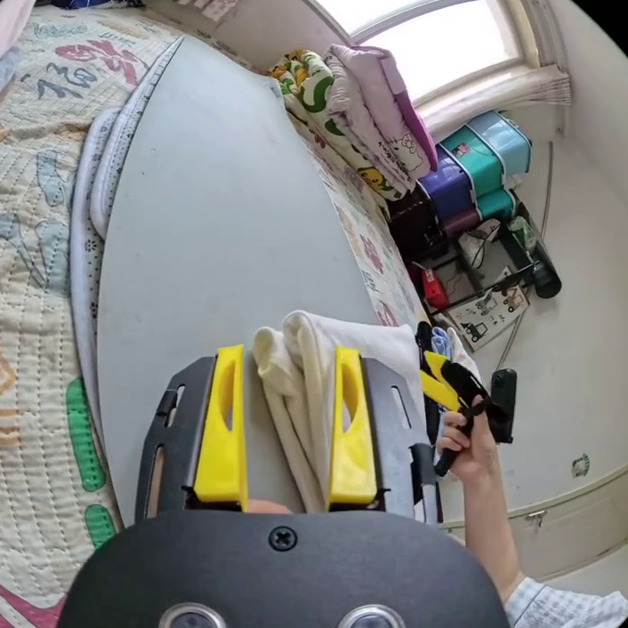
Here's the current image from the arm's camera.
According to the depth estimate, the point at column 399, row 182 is 1.60 metres from the camera.
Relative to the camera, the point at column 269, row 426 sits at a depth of 0.22 metres.
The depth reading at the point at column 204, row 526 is 0.04 metres.
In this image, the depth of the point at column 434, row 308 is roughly 2.42 metres.
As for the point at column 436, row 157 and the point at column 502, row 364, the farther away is the point at column 502, row 364.
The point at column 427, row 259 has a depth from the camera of 2.73 metres.
